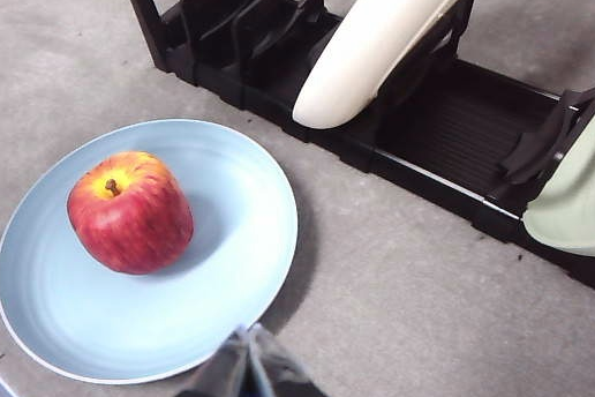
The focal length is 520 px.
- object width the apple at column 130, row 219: 3 inches
